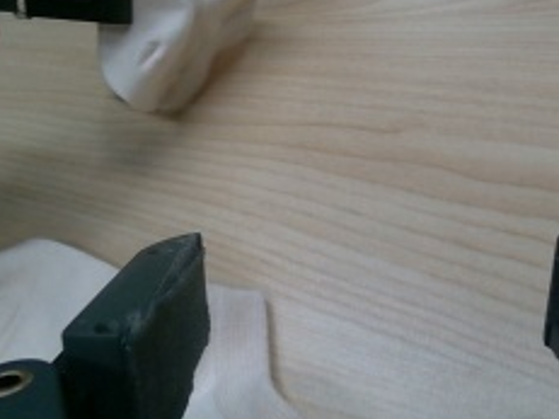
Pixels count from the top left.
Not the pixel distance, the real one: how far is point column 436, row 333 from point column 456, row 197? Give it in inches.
About 2.1 in.

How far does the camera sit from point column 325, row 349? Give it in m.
About 0.162 m.

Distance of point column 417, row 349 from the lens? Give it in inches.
About 5.9 in.

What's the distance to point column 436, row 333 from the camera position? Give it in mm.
About 151 mm.

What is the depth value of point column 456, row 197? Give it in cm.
About 18.0 cm.

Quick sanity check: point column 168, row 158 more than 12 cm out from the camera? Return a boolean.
True

